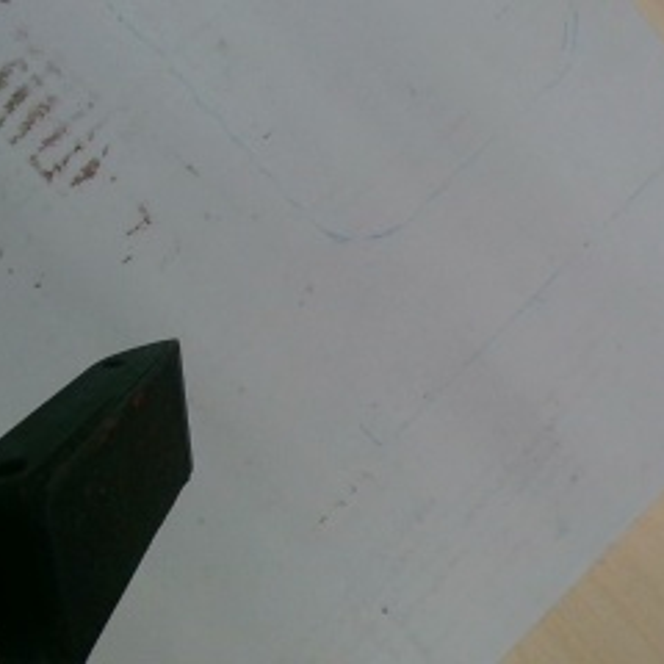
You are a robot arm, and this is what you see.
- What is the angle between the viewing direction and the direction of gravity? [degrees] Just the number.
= 3
